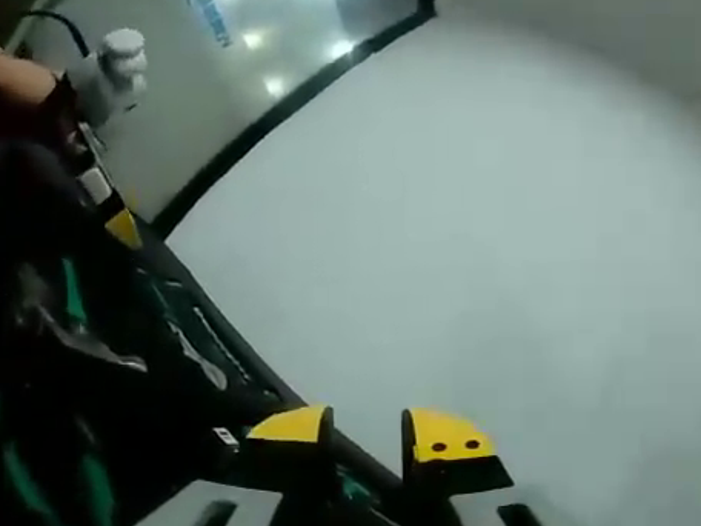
[request] Which of the two, the spot at pixel column 186, row 214 or the spot at pixel column 109, row 173, is further from the camera?
[reply] The more distant is the spot at pixel column 186, row 214.
[request] Find the distance between the spot at pixel column 398, row 111 and the camera. (Unit: millimetres)
[reply] 926 millimeters, roughly.
[request] What's the distance between the spot at pixel column 437, row 439 and the spot at pixel column 228, row 442, in millimetres?
[reply] That's roughly 171 millimeters.
[request] Guess how far the spot at pixel column 586, row 476 is from the lens. (Unit: millimetres)
[reply] Its depth is about 396 millimeters.
[request] Distance of the spot at pixel column 629, row 242 from the lens, in millimetres?
[reply] Estimated at 568 millimeters.
[request] Length of the straight line joining the spot at pixel column 586, row 476 and the spot at pixel column 109, row 173, in millimetres?
[reply] It comes to 1343 millimeters.
[request] Of the spot at pixel column 228, row 442 and the spot at pixel column 437, row 439, which is a longer way from the camera?
[reply] My answer is the spot at pixel column 228, row 442.
